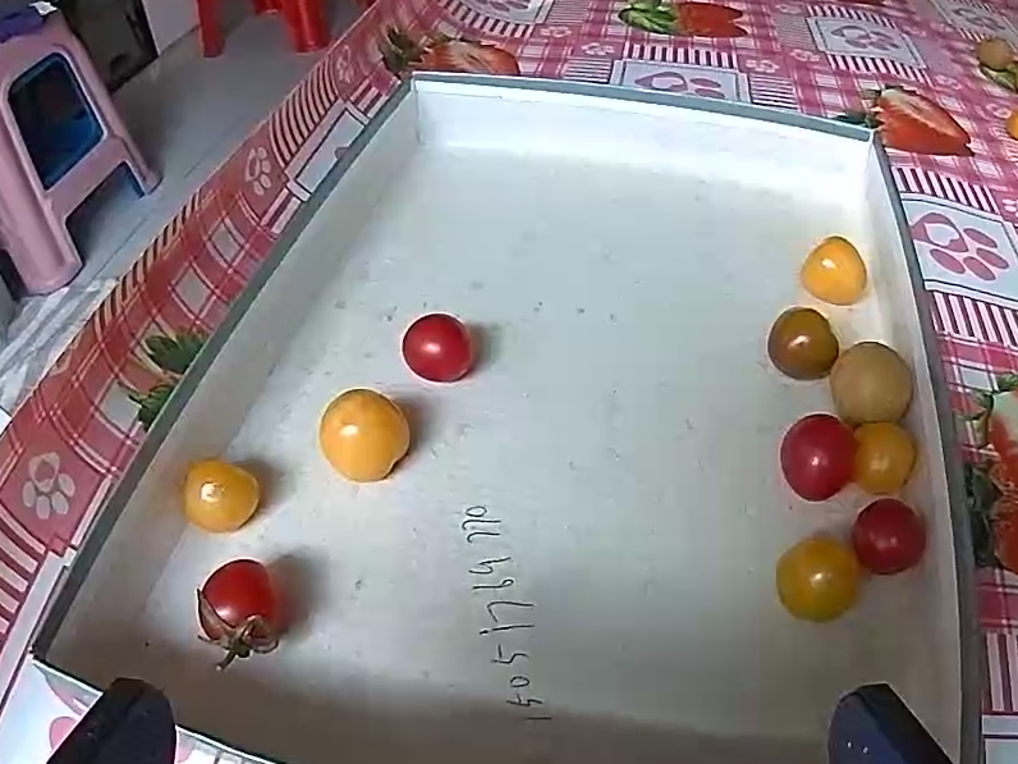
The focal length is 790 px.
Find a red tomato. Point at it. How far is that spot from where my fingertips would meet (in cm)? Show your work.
Where the fingertips would meet: pixel (495, 665), depth ≈ 13.1 cm
Red tomato: pixel (820, 447), depth ≈ 20.1 cm
Ahead = object depth - fingertip depth = 20.1 - 13.1 = 7.0 cm
Right of the fingertips ≈ 8.7 cm
Down from the fingertips ≈ -3.8 cm
Straight-line distance = sqrt(ahead^2 + right^2 + down^2) = sqrt(7.0^2 + 8.7^2 + (-3.8)^2) = 11.8 cm
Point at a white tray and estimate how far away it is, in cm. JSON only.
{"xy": [620, 245], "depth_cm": 28.6}
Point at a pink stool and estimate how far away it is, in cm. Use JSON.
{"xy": [45, 136], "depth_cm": 124.5}
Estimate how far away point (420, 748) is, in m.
0.173
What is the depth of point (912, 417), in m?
0.211
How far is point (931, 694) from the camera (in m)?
0.160
